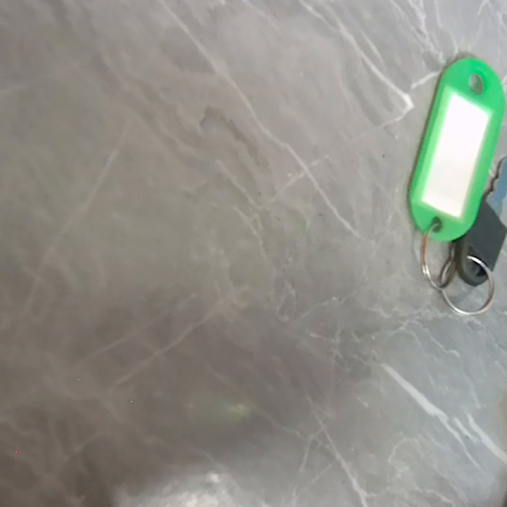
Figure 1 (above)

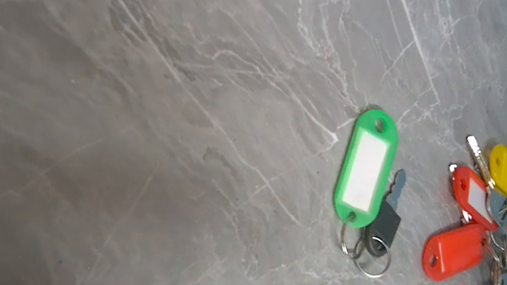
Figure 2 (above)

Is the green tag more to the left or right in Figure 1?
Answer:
right
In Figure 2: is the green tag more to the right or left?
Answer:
right
